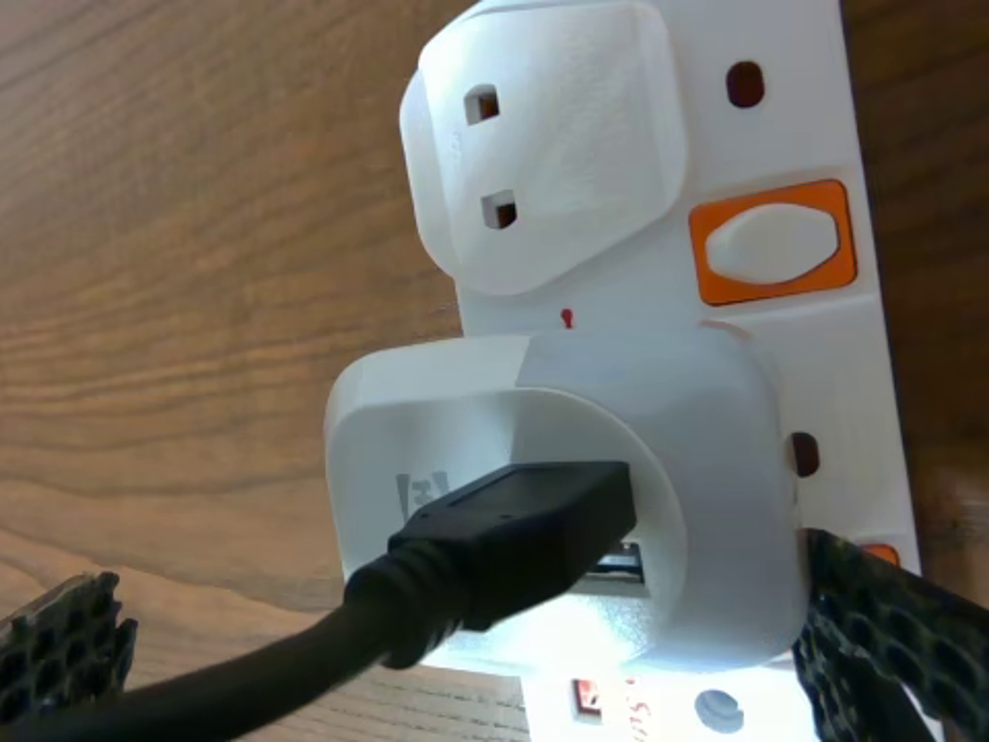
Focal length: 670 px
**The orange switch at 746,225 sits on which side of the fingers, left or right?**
Pretty sure it's right.

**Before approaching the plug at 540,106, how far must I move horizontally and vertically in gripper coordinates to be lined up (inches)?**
To center the plug at 540,106 on the tool axis, the gripper moves 0.7 in right and 2.6 in up.

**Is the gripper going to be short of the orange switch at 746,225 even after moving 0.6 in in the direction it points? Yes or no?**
yes

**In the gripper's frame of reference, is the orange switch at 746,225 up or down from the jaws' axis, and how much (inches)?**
The gripper's vertical error to the orange switch at 746,225, expressed in its own frame, is 2.0 in up.

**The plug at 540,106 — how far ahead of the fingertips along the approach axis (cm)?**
4.3 cm forward.

